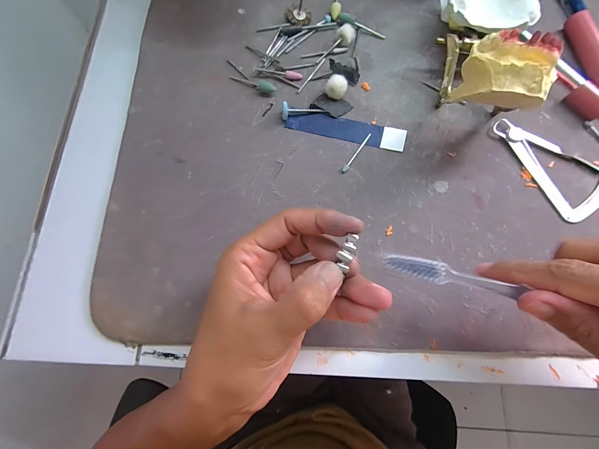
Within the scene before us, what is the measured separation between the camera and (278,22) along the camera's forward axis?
0.266 meters

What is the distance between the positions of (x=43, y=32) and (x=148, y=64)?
0.351 meters

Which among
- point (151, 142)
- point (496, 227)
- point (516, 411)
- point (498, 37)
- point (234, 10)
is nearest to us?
point (498, 37)

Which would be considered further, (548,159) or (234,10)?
(234,10)

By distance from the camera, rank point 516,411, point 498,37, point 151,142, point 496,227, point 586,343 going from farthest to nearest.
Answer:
point 516,411, point 151,142, point 496,227, point 498,37, point 586,343

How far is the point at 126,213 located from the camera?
22.0cm

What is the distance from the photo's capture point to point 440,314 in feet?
0.643

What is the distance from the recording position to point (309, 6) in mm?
267

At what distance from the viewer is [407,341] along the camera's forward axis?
0.635ft

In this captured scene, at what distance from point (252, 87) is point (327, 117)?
76mm

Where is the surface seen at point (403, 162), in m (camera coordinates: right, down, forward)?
(0.088, -0.052, 0.227)

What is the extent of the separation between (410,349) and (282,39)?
29.2 centimetres

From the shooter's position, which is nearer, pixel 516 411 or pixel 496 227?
pixel 496 227

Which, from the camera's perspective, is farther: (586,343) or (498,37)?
(498,37)

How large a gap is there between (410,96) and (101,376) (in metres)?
0.660

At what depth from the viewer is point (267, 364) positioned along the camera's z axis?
0.426 ft

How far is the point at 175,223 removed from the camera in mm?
219

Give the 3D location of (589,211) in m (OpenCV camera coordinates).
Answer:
(0.227, -0.010, 0.211)

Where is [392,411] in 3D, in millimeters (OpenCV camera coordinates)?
(137, 273, 395)

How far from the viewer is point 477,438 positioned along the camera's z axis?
2.791 ft

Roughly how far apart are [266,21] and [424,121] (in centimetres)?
18.1

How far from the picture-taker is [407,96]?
0.243 m

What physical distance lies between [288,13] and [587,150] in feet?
0.954
